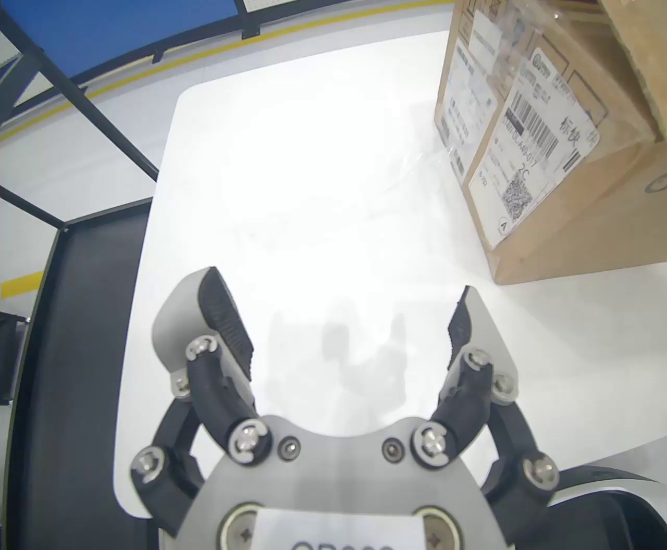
Looking at this photo, is the spot at [303, 9] farther from the camera than the spot at [309, 247]? Format: JSON
Answer: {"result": true}
Please tell me the depth of the spot at [289, 39] as seen from the camera. (in centimeters) Roughly is fine. Format: JSON
Answer: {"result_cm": 160}
Assess if the spot at [522, 23] is at a larger distance from the camera than the spot at [479, 400]. Format: JSON
Answer: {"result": true}
Find the distance between the spot at [306, 288] and the camera. (in centimeters) Roughly is fine. Format: JSON
Answer: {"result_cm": 26}
The spot at [309, 401] — depth? (in centimeters) Roughly is fine. Format: JSON
Answer: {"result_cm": 22}
Length of the straight line joining the spot at [309, 247] and the spot at [306, 288]? (in centimeters) Roughly is fine. Format: JSON
Answer: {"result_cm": 5}
